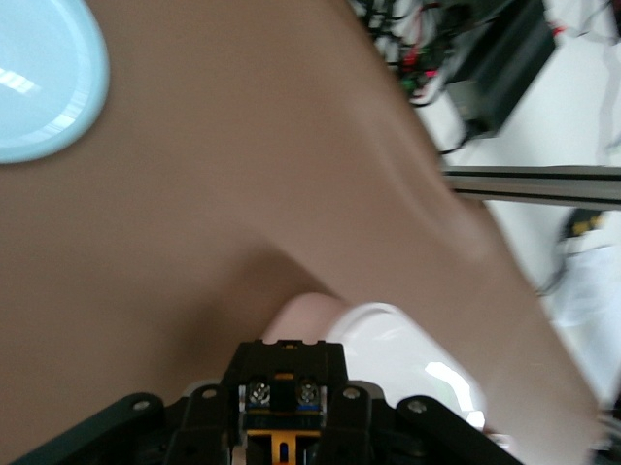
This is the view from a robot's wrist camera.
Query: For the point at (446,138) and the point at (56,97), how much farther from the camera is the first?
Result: 29.3 centimetres
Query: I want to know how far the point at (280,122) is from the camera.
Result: 46.9 centimetres
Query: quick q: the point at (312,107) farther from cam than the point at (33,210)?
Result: yes
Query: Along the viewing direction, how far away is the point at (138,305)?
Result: 41.0 centimetres
